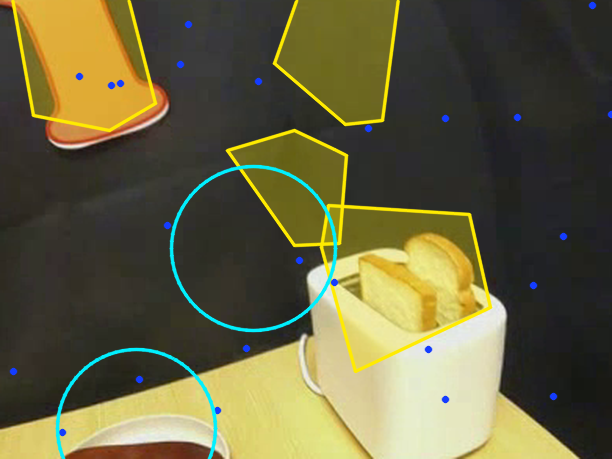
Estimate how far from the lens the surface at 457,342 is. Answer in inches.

14.3 in.

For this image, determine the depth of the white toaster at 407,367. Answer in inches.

14.3 in.

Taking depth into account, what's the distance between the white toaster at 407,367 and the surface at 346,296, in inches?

4.2 in.

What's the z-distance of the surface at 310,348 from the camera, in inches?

26.4 in.

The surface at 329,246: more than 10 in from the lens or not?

Yes.

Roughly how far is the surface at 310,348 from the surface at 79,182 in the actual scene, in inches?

15.3 in.

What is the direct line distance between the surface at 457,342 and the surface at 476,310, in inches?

1.9 in.

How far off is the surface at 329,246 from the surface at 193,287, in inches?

7.8 in.

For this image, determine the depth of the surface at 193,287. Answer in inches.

25.3 in.

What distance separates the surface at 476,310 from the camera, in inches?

15.7 in.

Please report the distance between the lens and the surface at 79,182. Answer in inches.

22.3 in.

